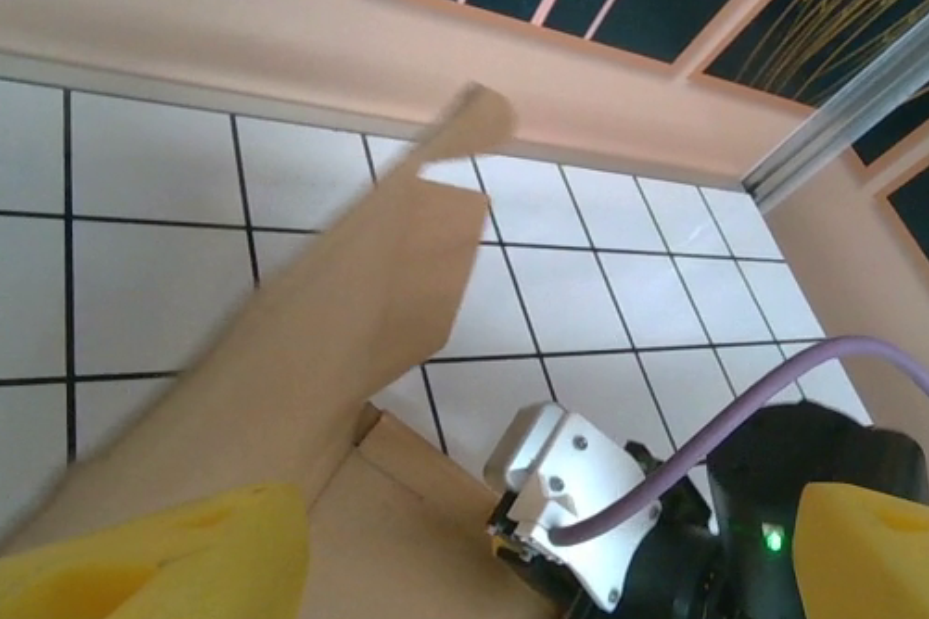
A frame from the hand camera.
The gripper tips — how far from the plain brown cardboard paper box at column 414, row 608? A rough figure will do.
13 inches
